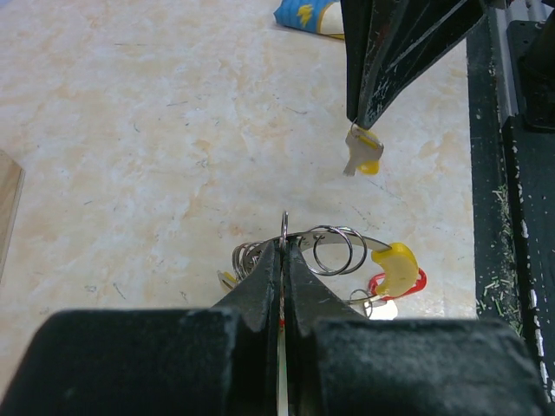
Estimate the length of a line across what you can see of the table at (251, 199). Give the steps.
Physical size ≈ 43.9 cm
Opposite edges: (21, 199), (470, 199)
Apparent size = 470 − 21 = 449 px
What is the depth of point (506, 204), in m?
0.330
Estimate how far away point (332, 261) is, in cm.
28.9
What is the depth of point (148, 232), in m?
0.311
